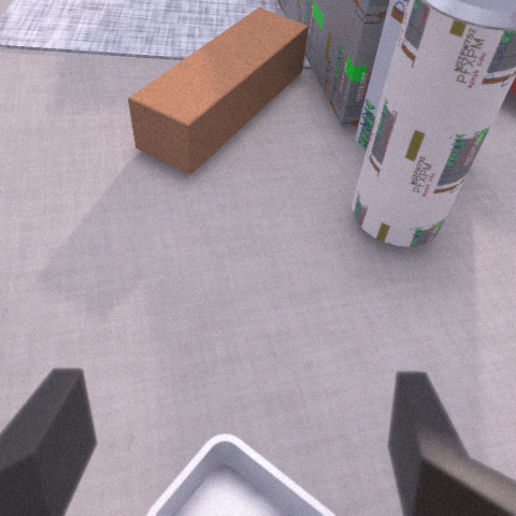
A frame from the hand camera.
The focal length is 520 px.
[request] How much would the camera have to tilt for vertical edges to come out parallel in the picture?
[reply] 51 deg
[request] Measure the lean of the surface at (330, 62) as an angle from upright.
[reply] 0 deg
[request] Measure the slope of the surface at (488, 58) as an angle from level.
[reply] 90 deg
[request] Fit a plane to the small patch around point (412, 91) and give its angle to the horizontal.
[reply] 90 deg
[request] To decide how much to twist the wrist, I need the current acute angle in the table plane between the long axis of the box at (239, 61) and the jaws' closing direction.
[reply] 61 deg
